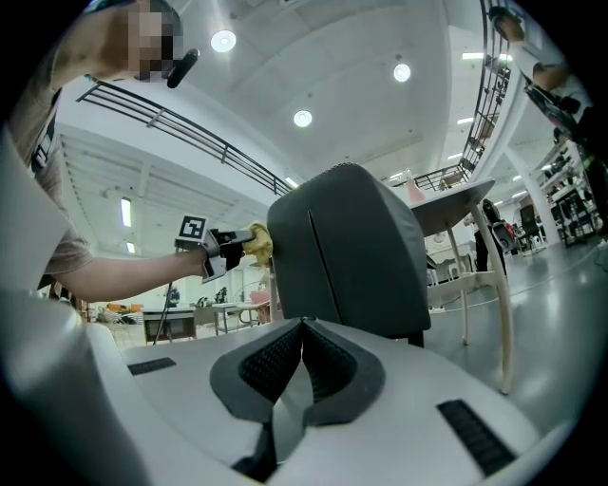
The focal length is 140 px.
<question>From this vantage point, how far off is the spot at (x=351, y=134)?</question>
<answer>4626 mm</answer>
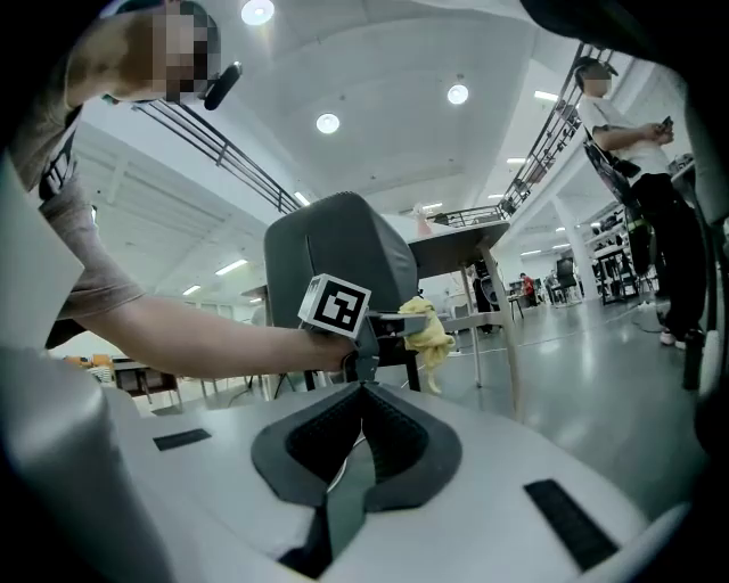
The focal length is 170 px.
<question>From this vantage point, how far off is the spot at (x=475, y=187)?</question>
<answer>5846 mm</answer>
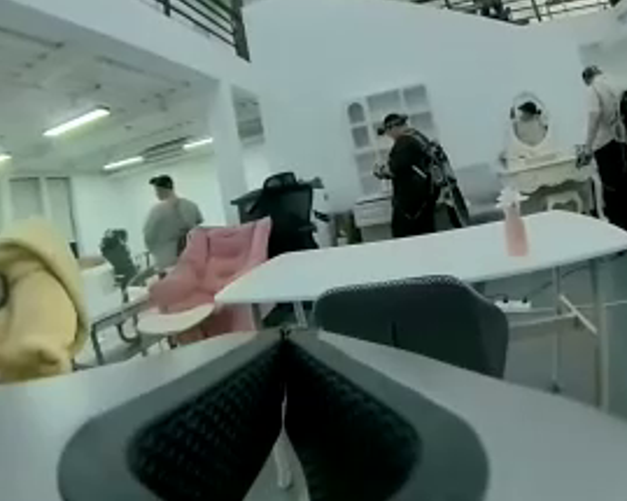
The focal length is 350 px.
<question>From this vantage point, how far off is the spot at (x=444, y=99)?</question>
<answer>3568 mm</answer>
